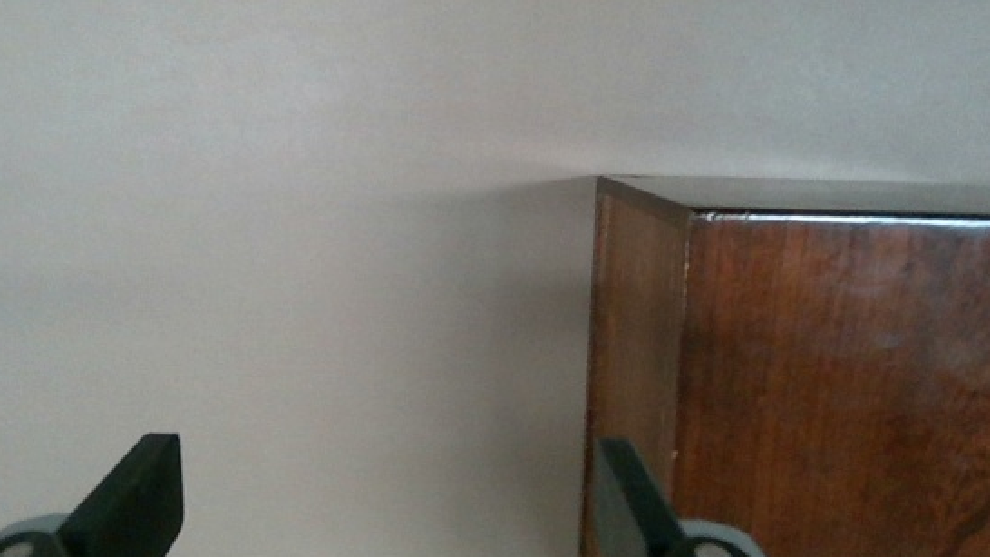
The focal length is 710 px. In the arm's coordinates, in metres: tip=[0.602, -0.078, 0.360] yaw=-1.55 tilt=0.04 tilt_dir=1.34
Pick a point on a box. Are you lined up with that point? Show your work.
Box: pixel (807, 401)
Going straight down, the gripper lands at: (439, 253)
Gap right in the image ≈ 0.173 m
Gap up in the image ≈ -0.040 m
Image right, in the arm's axes = (cos(yaw), sin(yaw)) = (cos(-1.55), sin(-1.55)) = (0.021, -1.000)
Image up, in the arm's axes = (-sin(yaw), cos(yaw)) = (1.000, 0.021)
Move = gap right * image right + gap up * image up = 0.173 * (0.021, -1.000) + (-0.040) * (1.000, 0.021) = (-0.036, -0.174) m
New position = tip + move = (0.602, -0.078) + (-0.036, -0.174) = (0.566, -0.252) m
Distance to move = sqrt((-0.036)^2 + (-0.174)^2) = 0.178 m
Lined up (within 0.02 m)? 0.178 >= 0.02, so no
